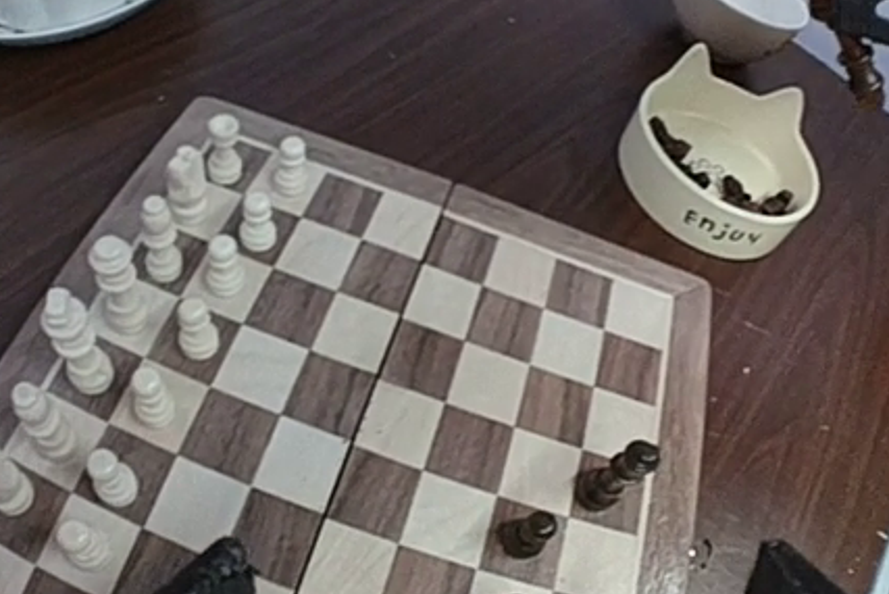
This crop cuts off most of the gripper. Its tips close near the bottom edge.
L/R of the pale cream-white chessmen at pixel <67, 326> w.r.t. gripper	Left
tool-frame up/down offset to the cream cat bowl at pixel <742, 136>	Down 5.0 cm
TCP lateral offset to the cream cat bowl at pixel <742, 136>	Right 16.4 cm
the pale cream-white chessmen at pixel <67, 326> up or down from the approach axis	Down
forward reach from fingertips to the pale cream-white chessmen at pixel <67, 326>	10.3 cm
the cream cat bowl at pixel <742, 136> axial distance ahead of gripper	38.3 cm
